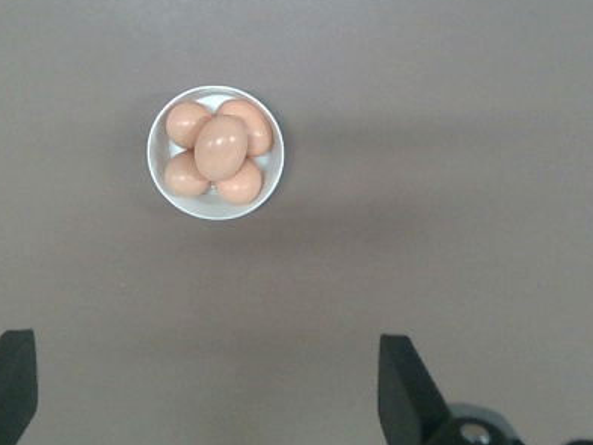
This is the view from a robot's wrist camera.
finger-to-bowl near (216, 208) gap ... 0.353m
